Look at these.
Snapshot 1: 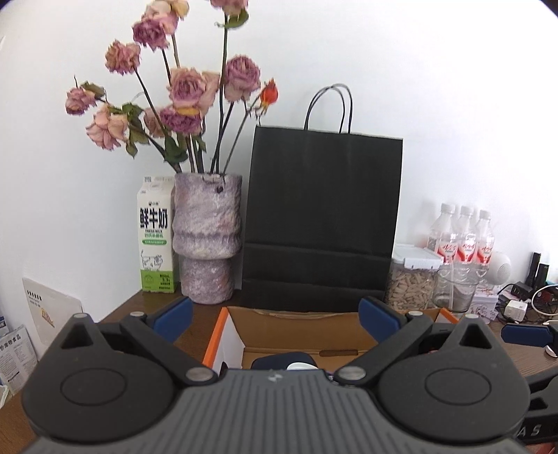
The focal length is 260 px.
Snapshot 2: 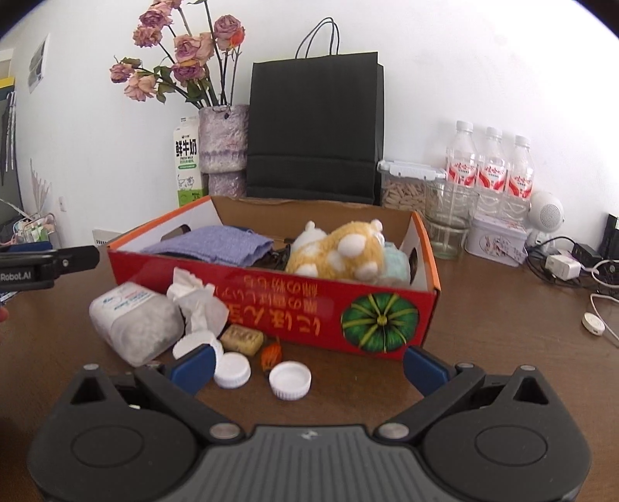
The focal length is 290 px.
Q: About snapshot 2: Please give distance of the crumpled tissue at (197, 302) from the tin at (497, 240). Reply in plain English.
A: 44.8 centimeters
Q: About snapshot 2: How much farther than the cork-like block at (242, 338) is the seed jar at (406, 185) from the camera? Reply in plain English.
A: Estimated 21.7 centimeters.
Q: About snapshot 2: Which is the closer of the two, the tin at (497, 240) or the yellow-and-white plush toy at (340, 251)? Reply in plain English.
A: Going with the yellow-and-white plush toy.
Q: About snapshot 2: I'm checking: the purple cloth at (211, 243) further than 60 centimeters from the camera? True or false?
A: false
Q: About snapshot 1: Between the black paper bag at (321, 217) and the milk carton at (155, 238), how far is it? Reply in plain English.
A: ~31.6 centimeters
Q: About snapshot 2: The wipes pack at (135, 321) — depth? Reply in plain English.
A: About 20.2 centimeters from the camera.
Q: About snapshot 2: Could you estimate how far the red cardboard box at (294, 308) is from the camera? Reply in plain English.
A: 22.5 centimeters.
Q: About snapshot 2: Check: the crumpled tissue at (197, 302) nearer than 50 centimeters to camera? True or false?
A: true
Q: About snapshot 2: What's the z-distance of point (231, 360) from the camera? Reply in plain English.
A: That's 21.2 centimeters.
